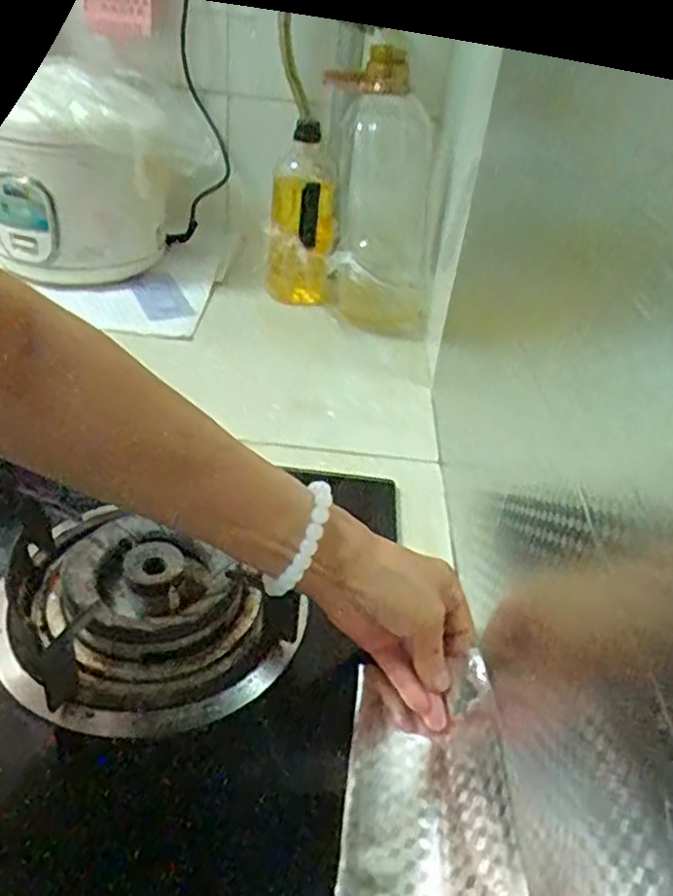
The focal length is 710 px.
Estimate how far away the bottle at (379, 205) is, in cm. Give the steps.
Endpoints: (377, 43), (382, 333)
Physical span ≈ 35.3 cm
Span in the image = √((382 - 377)² + (333 - 43)²) = 290 px
Distance from the camera = focal length × physical span / span in the image = 710 × 35.3 / 290 = 86.4 cm
